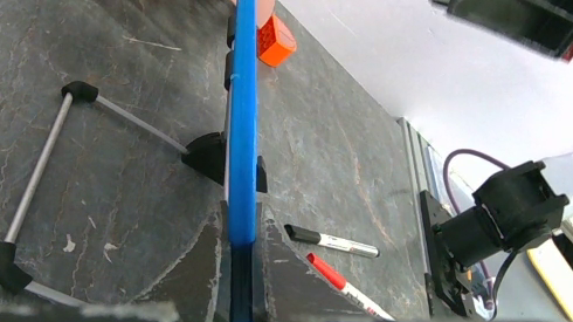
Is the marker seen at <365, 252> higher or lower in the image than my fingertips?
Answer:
lower
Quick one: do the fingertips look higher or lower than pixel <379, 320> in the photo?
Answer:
higher
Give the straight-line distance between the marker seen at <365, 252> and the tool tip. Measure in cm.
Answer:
37.4
